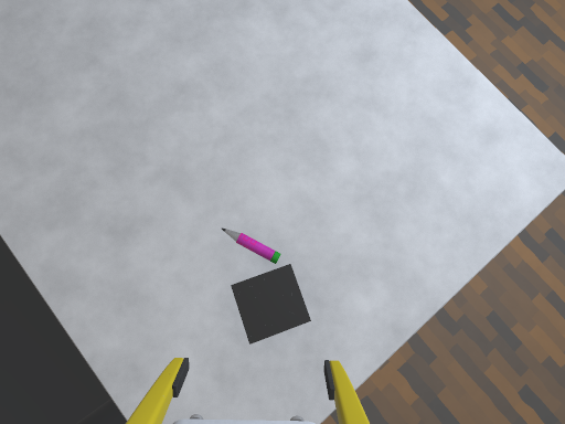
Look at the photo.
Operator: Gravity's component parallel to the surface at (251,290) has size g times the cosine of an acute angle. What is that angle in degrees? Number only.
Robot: 90
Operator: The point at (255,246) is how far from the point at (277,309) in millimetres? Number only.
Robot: 92
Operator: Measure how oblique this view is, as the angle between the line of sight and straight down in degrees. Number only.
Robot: 13
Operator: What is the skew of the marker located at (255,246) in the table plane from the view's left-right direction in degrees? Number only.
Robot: 28
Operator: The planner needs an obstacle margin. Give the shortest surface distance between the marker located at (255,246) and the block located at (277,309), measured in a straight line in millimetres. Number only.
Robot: 8
